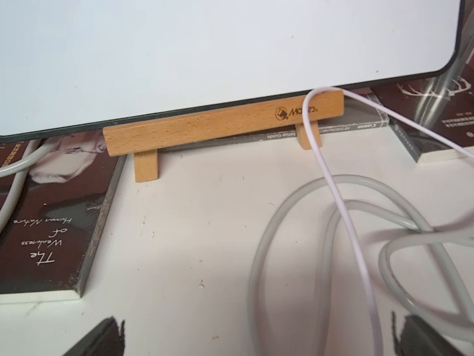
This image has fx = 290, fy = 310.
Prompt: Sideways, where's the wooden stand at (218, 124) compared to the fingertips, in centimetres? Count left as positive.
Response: 3.1

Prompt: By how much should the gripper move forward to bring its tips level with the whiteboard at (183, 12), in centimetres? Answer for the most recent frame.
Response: 17.6

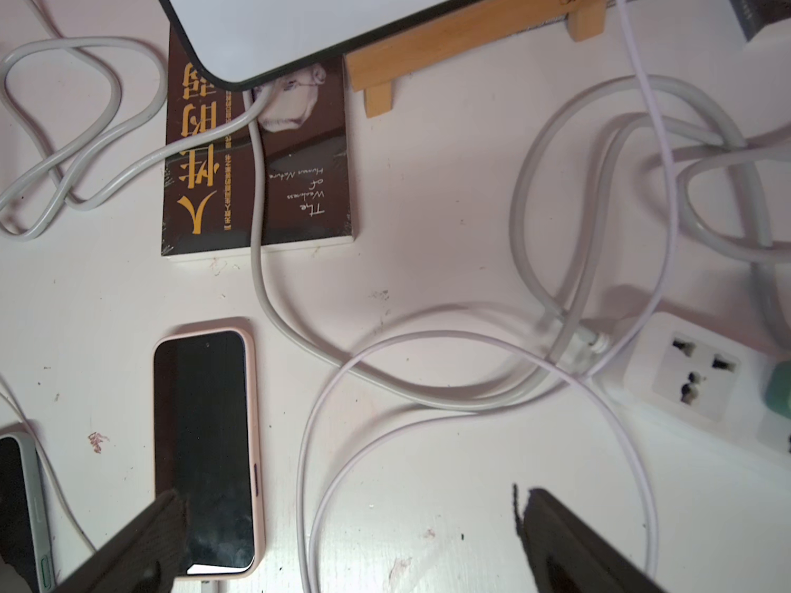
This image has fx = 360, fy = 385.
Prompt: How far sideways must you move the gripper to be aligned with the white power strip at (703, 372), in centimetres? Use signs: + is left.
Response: -18.3

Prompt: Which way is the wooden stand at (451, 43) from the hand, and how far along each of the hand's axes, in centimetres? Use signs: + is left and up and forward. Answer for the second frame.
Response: (-6.2, 12.8, 20.1)

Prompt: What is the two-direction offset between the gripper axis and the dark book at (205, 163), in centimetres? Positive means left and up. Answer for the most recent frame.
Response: (11.3, 6.0)

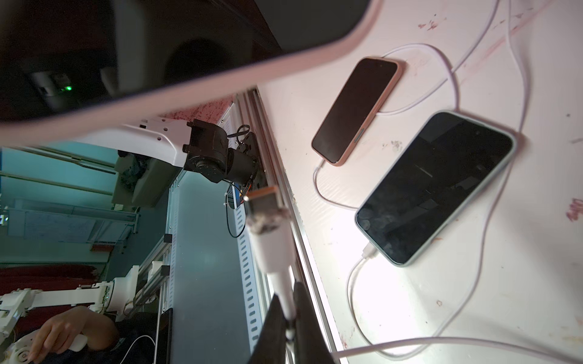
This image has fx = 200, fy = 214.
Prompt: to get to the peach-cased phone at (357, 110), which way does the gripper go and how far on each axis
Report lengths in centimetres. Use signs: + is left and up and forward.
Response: (-9.8, 3.8, 24.2)

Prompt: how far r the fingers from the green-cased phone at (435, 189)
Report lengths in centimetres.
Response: 18.8

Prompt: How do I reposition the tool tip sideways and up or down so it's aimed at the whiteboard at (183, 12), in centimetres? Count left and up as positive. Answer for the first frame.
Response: (5.5, 8.8)

